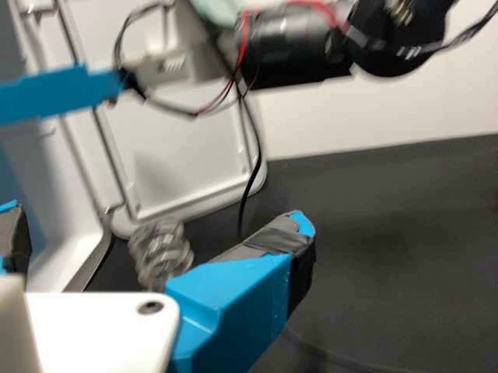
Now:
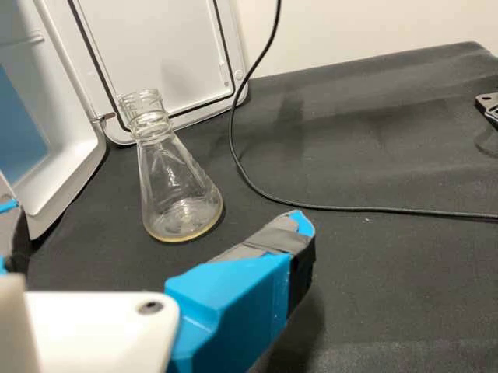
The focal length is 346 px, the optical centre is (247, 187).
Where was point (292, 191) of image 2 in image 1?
[329, 331]
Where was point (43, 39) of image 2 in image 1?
[55, 130]
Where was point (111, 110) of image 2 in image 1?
[120, 199]
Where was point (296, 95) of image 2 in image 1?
[318, 185]
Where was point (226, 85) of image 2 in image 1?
[244, 171]
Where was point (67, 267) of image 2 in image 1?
out of view
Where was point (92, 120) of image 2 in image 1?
[100, 215]
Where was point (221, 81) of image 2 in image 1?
[238, 169]
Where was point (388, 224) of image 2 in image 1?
out of view
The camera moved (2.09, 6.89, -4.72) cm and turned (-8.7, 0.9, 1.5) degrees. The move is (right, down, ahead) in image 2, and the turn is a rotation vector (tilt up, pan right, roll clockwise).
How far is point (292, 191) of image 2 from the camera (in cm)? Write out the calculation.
In image 1: (329, 331)
Lens distortion: small
With the camera's turn undone = (329, 331) rotated by (8.7, -0.9, -1.5) degrees = (322, 270)
Shift in y = 270 - 191 = 79 px
Pixels from centre = 270 - 187 = 83 px
Depth = (focal length * move down - pixels from centre * move ahead) / shift = (346 * 6.89 - 83 * (-4.72)) / 79 = (2383.94 - (-391.76)) / 79 = 2775.7 / 79 = 35.1 cm
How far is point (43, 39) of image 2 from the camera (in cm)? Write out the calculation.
In image 1: (55, 130)
Lens distortion: too large to triangulate
Depth ~ 47.1 cm
